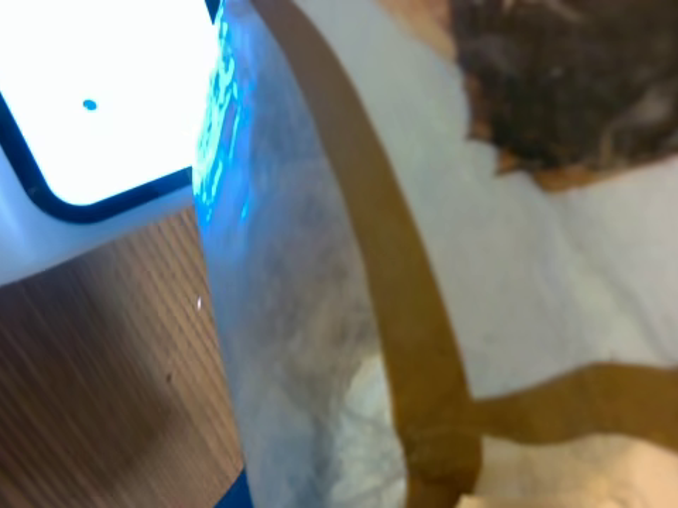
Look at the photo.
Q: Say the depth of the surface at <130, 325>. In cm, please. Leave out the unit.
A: 22.5
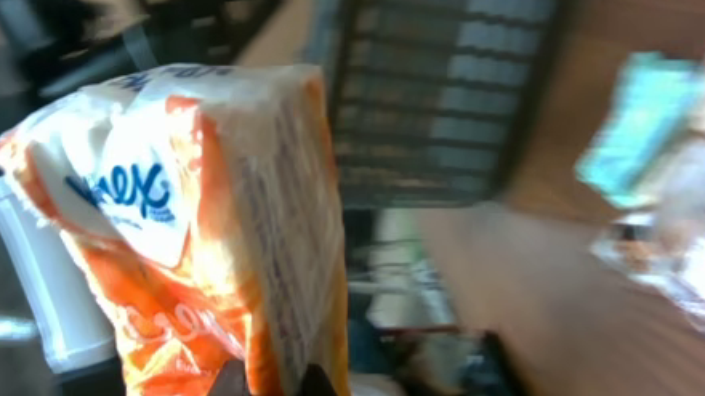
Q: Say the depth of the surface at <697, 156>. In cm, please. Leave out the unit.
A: 38.5
